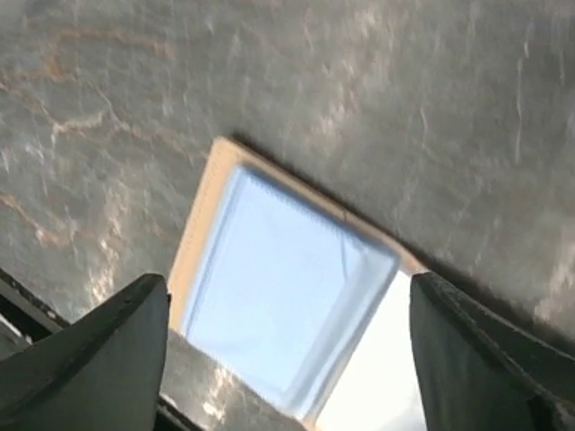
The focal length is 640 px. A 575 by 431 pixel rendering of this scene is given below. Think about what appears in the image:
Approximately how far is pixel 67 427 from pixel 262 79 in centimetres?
17.1

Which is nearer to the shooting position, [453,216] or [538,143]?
[538,143]

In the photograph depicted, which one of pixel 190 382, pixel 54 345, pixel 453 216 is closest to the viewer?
pixel 54 345

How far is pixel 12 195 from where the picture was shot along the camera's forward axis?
33.5 centimetres

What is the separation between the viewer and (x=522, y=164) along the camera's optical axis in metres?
0.20

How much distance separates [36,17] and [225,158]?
0.11m

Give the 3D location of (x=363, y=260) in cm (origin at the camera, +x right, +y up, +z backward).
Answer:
(2.7, -1.6, -22.8)

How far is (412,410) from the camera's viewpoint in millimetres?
239

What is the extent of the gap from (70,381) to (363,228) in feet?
0.52

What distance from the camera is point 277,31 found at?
223 millimetres

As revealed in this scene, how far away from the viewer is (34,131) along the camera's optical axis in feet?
1.01

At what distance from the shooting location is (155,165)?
275 mm

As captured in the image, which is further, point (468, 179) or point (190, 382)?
point (190, 382)

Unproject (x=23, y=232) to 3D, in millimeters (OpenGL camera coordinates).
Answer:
(-140, -9, -341)

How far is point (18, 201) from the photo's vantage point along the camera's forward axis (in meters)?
0.33

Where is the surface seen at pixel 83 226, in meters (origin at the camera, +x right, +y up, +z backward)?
(-0.099, -0.005, -0.314)

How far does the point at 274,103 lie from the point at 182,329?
11.6cm

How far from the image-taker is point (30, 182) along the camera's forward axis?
32.3 centimetres

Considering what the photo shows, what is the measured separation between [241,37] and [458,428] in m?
0.17

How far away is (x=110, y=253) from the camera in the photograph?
312 mm

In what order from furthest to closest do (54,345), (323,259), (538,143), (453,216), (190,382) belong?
(190,382) > (323,259) > (453,216) > (538,143) > (54,345)

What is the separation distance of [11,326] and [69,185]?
4.82 inches

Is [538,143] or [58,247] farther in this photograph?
[58,247]
